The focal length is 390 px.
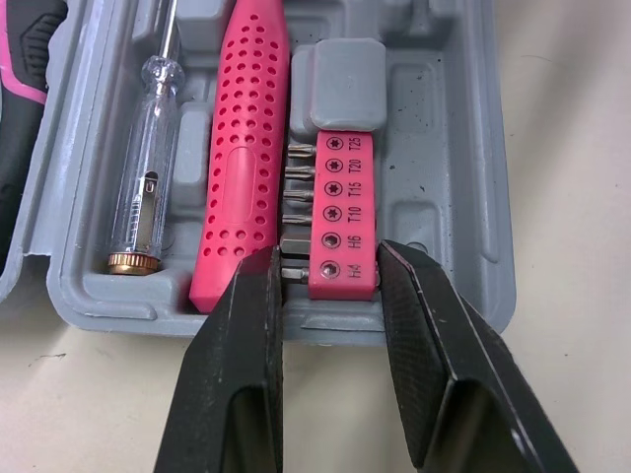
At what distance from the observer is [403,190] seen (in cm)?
11.3

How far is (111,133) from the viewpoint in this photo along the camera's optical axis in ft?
0.370

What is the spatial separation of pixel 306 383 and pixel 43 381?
0.261 feet

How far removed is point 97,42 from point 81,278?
0.232ft

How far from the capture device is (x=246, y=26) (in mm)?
113

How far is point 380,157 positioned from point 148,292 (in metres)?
0.074

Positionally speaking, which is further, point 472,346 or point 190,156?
point 190,156

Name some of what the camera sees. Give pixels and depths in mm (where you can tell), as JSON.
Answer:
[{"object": "pink bit holder", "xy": [341, 212], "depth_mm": 99}, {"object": "clear-handled screwdriver", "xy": [149, 167]}]

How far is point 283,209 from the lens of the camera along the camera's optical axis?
0.112m

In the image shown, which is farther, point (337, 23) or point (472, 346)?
point (337, 23)

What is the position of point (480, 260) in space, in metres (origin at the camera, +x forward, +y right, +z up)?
(0.095, 0.040, -0.007)

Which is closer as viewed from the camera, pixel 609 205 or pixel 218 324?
pixel 218 324

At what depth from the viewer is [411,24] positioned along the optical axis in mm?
118

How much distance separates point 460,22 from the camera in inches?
4.50

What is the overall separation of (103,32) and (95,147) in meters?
0.037

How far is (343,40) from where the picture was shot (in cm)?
11.3

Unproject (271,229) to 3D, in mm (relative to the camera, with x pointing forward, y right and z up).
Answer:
(105, -13, 1)

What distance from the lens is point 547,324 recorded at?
104 millimetres
